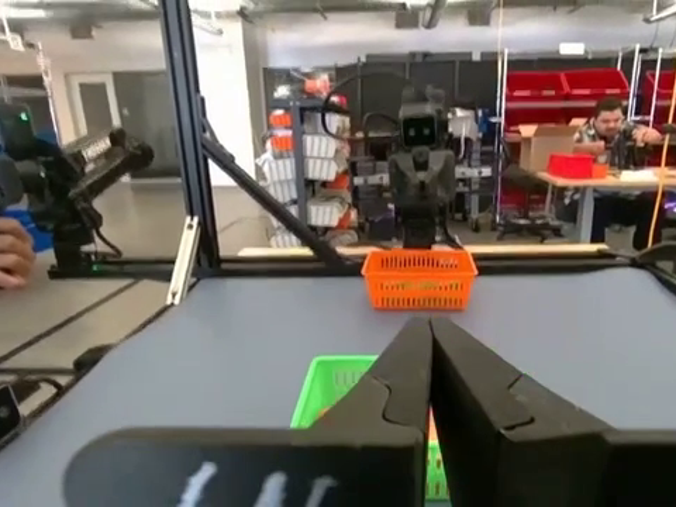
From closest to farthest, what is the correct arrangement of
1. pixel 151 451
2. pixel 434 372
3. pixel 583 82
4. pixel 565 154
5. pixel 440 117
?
pixel 151 451
pixel 434 372
pixel 440 117
pixel 565 154
pixel 583 82

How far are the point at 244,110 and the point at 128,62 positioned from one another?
111.7cm

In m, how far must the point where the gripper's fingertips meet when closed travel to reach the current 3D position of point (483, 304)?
0.540

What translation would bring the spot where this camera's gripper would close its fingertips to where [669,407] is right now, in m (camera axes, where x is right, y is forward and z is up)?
(0.271, 0.263, -0.117)

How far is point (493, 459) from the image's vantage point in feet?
0.193

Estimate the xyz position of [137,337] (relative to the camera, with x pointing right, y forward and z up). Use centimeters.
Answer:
(-24.2, 57.9, -10.2)

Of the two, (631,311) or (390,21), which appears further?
(390,21)

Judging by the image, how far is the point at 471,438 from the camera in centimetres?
6.8

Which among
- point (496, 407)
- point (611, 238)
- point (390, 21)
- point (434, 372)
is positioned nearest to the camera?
point (496, 407)

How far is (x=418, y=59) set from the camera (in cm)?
419.1

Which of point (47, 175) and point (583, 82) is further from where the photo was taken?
point (583, 82)

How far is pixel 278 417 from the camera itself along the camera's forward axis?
1.331 ft

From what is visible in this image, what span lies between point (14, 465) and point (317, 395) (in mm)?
236

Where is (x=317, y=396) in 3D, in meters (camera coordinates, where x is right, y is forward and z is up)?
(-0.015, 0.366, -0.114)

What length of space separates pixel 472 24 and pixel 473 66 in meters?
0.764

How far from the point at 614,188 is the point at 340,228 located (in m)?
1.755

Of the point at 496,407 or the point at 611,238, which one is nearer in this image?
the point at 496,407

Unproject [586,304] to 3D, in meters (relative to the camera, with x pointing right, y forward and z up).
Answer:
(0.341, 0.591, -0.071)

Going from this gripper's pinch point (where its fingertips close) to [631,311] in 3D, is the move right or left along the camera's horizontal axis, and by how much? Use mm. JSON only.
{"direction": "right", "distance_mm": 363}

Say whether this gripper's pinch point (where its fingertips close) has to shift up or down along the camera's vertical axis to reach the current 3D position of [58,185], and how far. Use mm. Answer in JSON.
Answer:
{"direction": "up", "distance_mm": 123}

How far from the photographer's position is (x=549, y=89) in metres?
3.666

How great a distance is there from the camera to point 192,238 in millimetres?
751

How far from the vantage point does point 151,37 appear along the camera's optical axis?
4.504 meters

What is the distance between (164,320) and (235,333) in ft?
0.385

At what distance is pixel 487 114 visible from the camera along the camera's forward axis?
13.051 feet

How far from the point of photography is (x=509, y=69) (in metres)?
3.922

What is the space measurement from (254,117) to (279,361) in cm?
466.3
